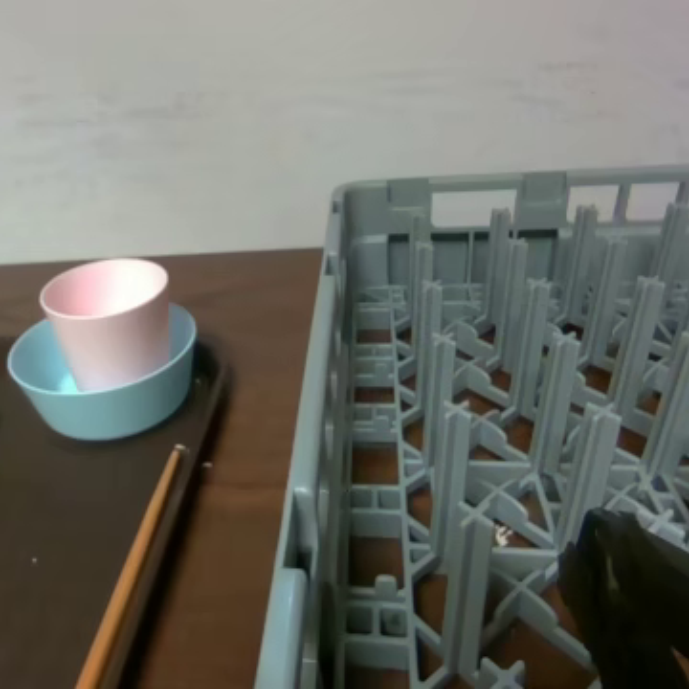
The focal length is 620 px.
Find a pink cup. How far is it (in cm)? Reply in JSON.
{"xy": [100, 335], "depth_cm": 34.5}
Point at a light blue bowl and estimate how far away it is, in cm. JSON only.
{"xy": [104, 414], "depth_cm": 36.0}
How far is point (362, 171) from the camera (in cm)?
57.2
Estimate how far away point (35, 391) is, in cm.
35.6
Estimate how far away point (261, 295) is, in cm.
53.3
